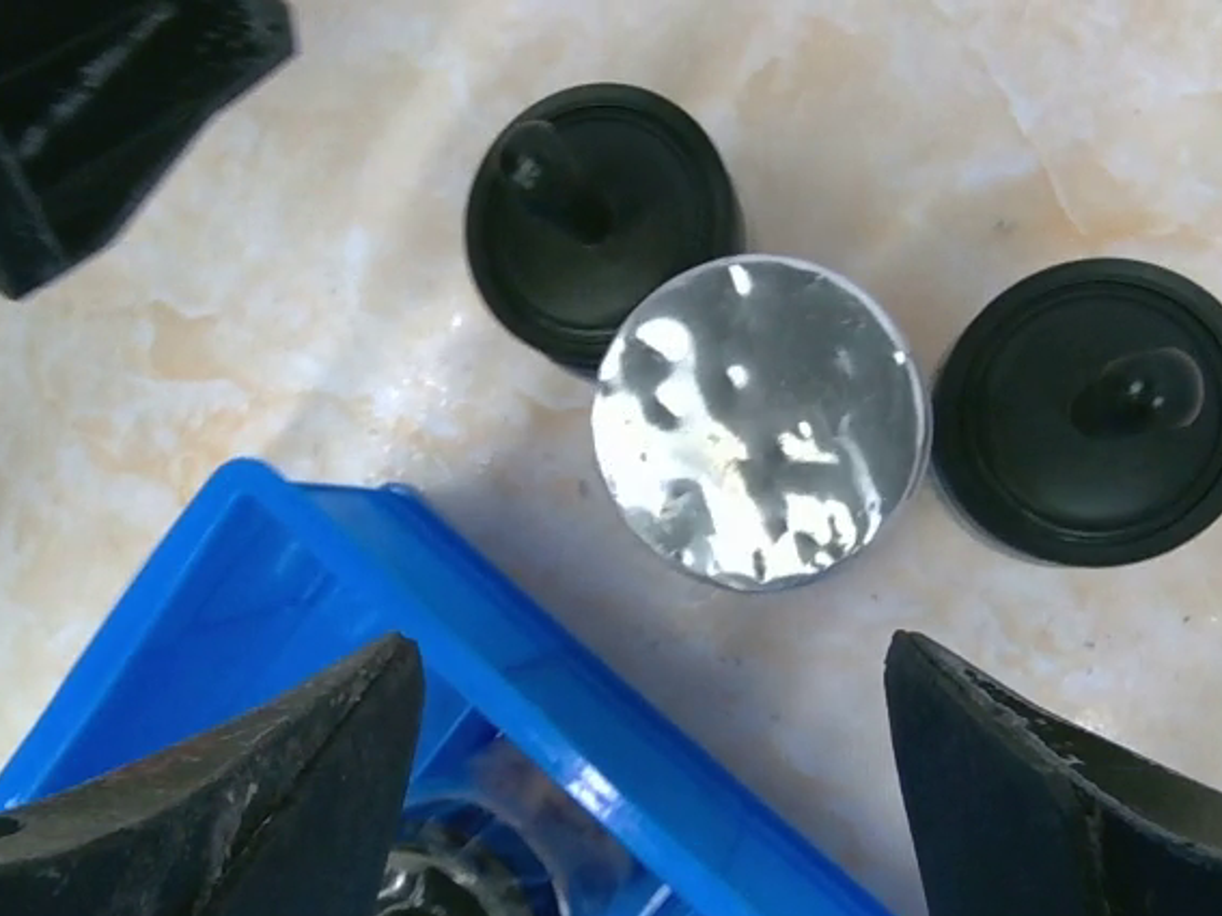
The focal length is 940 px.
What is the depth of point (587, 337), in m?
0.20
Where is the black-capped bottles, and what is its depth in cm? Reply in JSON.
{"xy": [1095, 410], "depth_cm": 16.3}
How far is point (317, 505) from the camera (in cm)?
24.7
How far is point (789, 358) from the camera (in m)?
0.15
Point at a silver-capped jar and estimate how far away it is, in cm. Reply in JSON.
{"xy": [757, 419], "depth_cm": 15.5}
